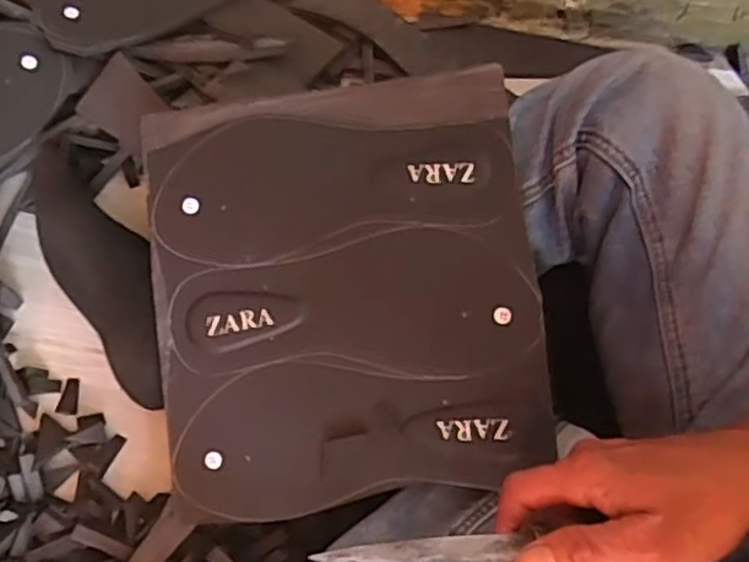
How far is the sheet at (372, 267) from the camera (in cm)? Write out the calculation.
Endpoints: (312, 91), (372, 496)
Physical span ≈ 28.1 cm
Apparent span = √((372 - 312)² + (496 - 91)²) = 409 px
Focal length ≈ 730 px
Depth = focal length × physical span / apparent span = 730 × 28.1 / 409 = 50.2 cm
